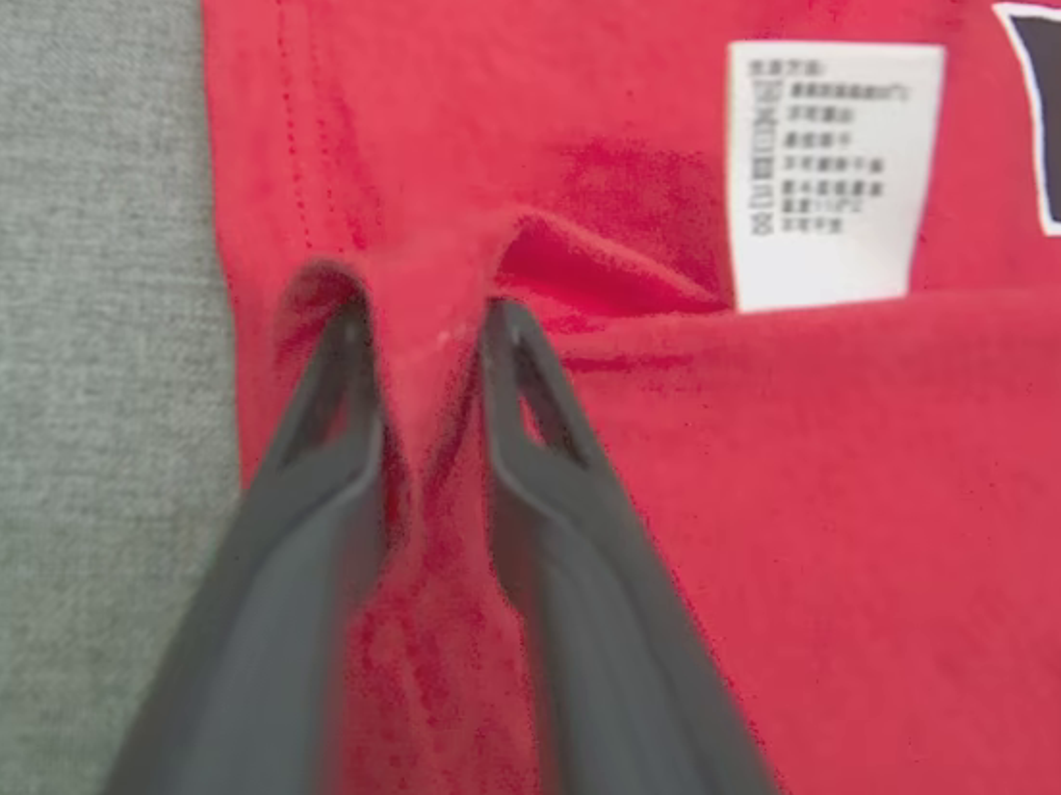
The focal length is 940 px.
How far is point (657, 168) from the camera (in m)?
0.145
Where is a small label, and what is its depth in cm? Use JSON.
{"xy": [828, 128], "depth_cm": 11.5}
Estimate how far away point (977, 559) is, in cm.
12.2
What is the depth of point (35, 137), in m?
0.130
